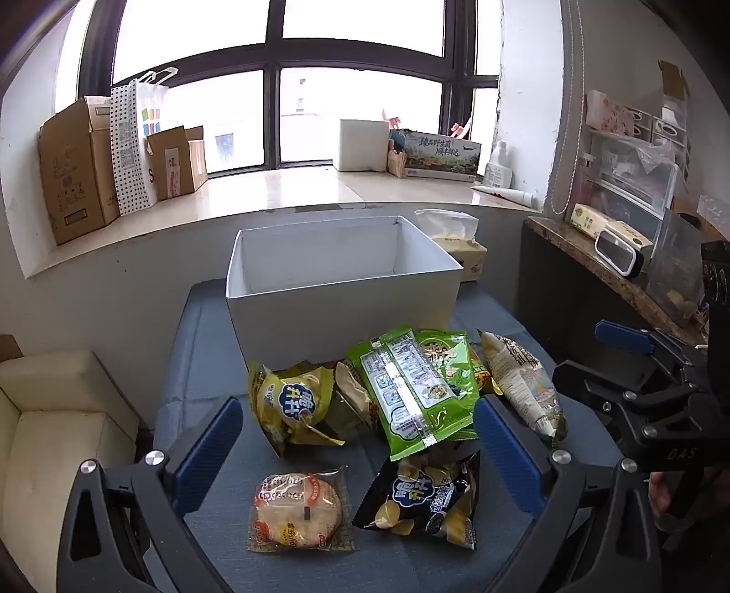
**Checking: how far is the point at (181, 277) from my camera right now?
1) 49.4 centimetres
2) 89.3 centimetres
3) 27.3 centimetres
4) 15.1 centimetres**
1

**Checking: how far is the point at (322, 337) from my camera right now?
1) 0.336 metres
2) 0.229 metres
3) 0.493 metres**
1

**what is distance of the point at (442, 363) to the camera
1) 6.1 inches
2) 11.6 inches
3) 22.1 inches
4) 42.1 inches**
2

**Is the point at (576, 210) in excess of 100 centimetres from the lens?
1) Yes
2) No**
2

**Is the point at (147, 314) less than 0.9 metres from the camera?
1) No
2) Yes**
2

